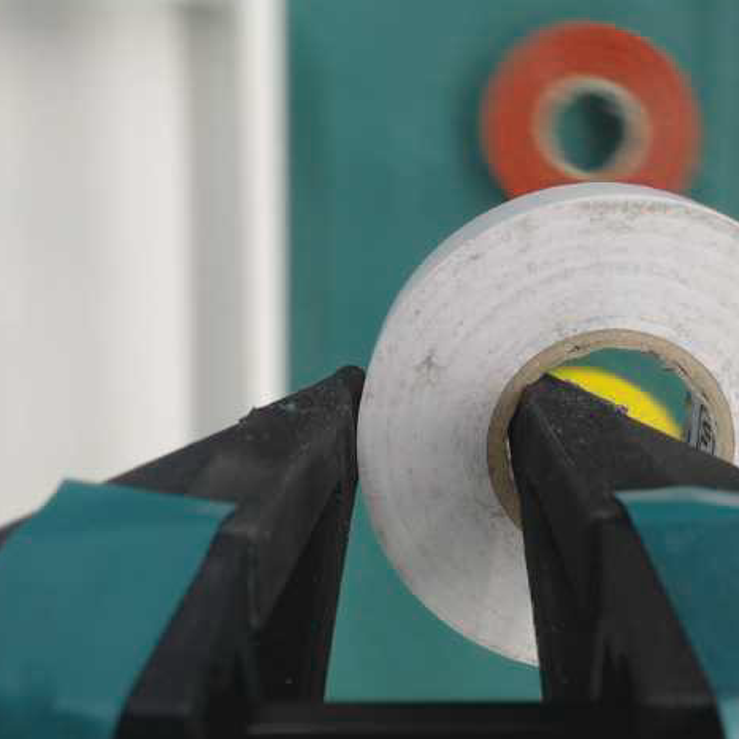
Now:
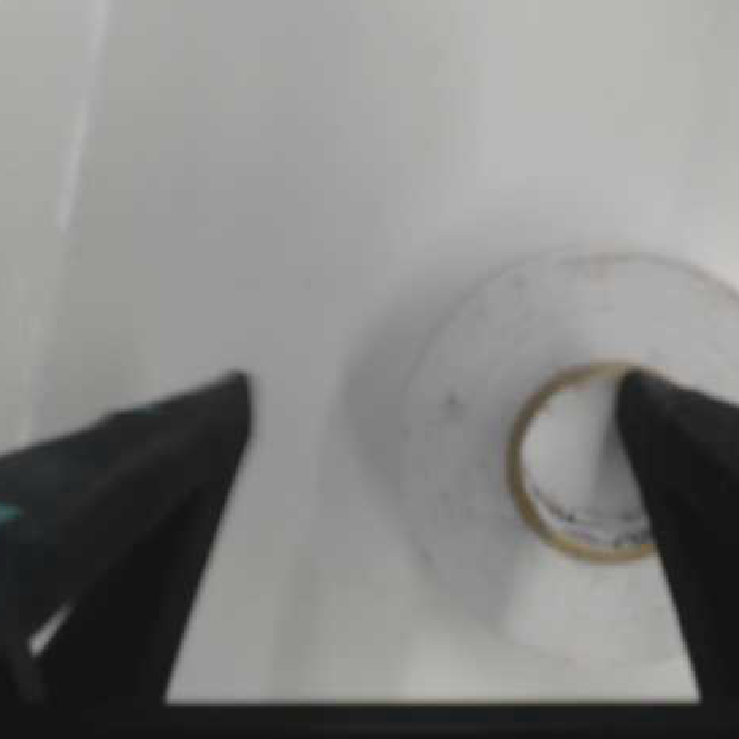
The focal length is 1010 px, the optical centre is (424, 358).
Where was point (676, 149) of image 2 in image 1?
[71, 212]
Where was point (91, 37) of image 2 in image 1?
out of view
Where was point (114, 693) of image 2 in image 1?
on the gripper
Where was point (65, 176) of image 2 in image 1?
out of view
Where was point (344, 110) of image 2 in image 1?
out of view
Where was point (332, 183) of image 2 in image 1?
out of view
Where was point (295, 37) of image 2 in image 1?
out of view
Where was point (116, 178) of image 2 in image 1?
out of view
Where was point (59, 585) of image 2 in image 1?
on the gripper
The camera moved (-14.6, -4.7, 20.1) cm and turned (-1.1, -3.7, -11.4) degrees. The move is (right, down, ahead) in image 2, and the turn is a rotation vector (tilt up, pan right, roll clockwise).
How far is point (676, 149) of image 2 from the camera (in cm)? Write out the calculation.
In image 1: (71, 212)
Lens distortion: small
Corrected for the turn = (71, 212) rotated by (1.1, 3.7, 11.4) degrees = (178, 136)
Shift in x = 178 - 676 = -498 px
Pixels from centre = 178 - 424 = -246 px
Depth = (focal length * move right - pixels from centre * move ahead) / shift = (1010 * (-14.6) - (-246) * 20.1) / (-498) = (-14746 - (-4944.6)) / (-498) = -9801.4 / (-498) = 19.7 cm
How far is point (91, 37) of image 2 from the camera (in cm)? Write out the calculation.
In image 1: out of view, so can't triangulate
Depth by eye: about 19.9 cm
